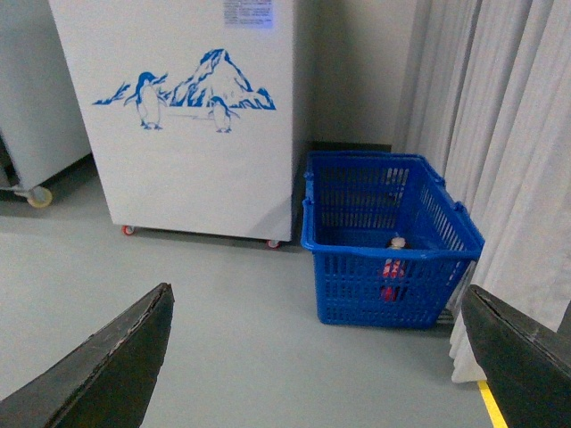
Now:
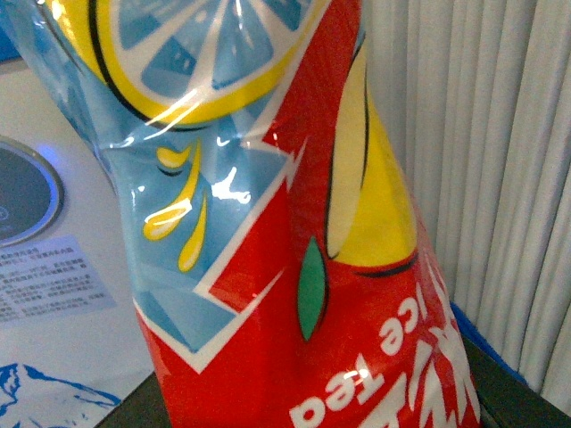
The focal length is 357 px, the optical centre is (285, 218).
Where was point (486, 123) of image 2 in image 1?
out of view
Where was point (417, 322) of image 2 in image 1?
moved
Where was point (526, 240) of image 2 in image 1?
out of view
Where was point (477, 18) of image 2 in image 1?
out of view
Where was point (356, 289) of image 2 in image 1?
out of view
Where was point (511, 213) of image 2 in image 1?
out of view
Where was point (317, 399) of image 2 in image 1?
out of view
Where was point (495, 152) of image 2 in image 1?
out of view
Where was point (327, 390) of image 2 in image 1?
out of view
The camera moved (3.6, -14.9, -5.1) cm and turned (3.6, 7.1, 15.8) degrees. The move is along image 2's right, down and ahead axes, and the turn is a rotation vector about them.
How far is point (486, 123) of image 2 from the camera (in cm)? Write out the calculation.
Same point in image 1: out of view, so can't triangulate
Depth ≈ 38.3 cm
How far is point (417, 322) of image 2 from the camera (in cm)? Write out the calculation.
Same point in image 1: it moved, so can't triangulate
Depth ≈ 6.6 cm
